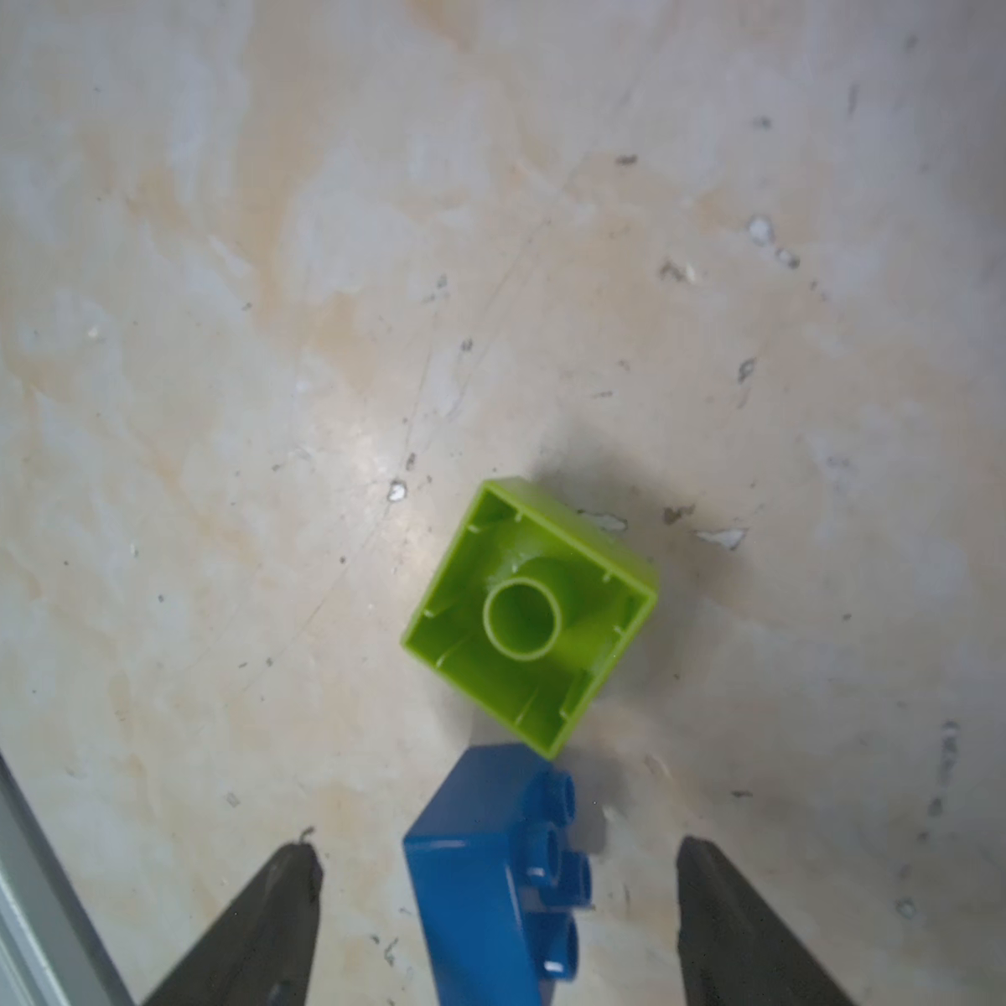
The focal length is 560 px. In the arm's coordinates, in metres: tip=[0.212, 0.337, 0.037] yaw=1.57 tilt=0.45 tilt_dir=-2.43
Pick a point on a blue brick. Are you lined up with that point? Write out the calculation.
Blue brick: at (495, 879)
Going straight down, the gripper lands at: (503, 857)
Error right in the image ≈ 0.000 m
Error up in the image ≈ 0.001 m
Image right, in the arm's axes = (cos(yaw), sin(yaw)) = (cos(1.57), sin(1.57)) = (0.001, 1.000)
Image up, in the arm's axes = (-sin(yaw), cos(yaw)) = (-1.000, 0.001)
Move = error right × image right + error up × image up = 0.000 × (0.001, 1.000) + 0.001 × (-1.000, 0.001) = (-0.001, 0.000) m
Target = tip + move = (0.212, 0.337) + (-0.001, 0.000) = (0.211, 0.337) m
Distance to move = √((-0.001)² + 0.000²) = 0.001 m
Lined up (within 0.02 m)? 0.001 < 0.02, so yes
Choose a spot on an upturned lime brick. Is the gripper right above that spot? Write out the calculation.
Upturned lime brick: at (531, 615)
Going straight down, the gripper lands at: (503, 857)
Error right in the image ≈ 0.001 m
Error up in the image ≈ 0.037 m
Image right, in the arm's axes = (cos(yaw), sin(yaw)) = (cos(1.57), sin(1.57)) = (0.001, 1.000)
Image up, in the arm's axes = (-sin(yaw), cos(yaw)) = (-1.000, 0.001)
Move = error right × image right + error up × image up = 0.001 × (0.001, 1.000) + 0.037 × (-1.000, 0.001) = (-0.037, 0.001) m
Target = tip + move = (0.212, 0.337) + (-0.037, 0.001) = (0.175, 0.338) m
Distance to move = √((-0.037)² + 0.001²) = 0.037 m
Lined up (within 0.02 m)? 0.037 ≥ 0.02, so no
